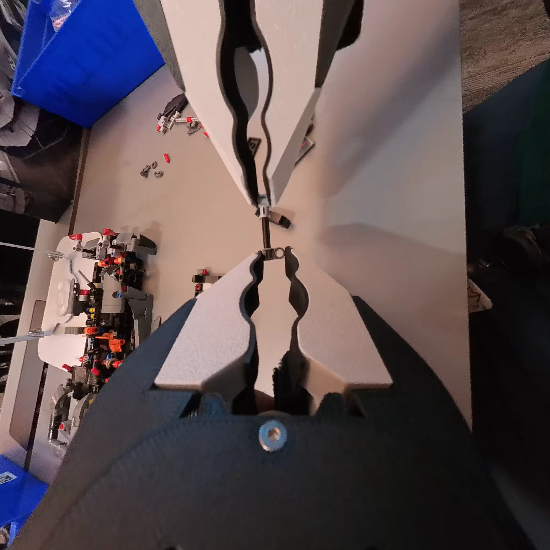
(1) How far back from the lens is the short black axle @ (265, 233)? A rough figure will do. Reply in plain English.
Solution: As far as I can tell, the short black axle @ (265, 233) is 6 in from the camera.
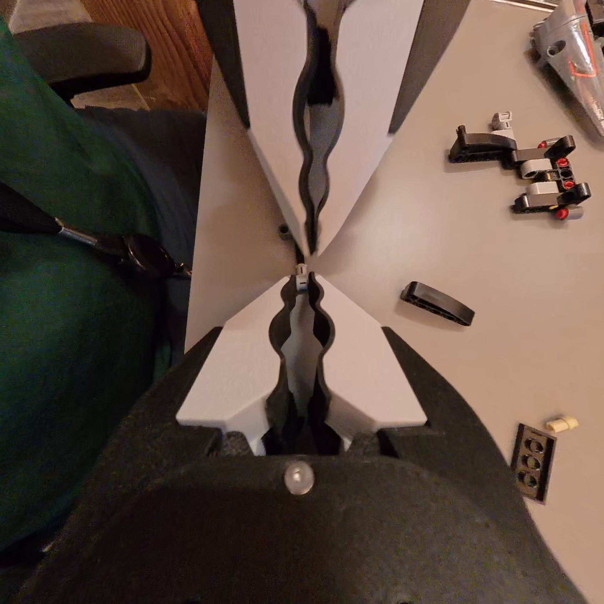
(2) How far back from the lens is the black armrest @ (98, 55)? A rough figure will do. Reply in plain English.
Solution: As far as I can tell, the black armrest @ (98, 55) is 12 in from the camera.
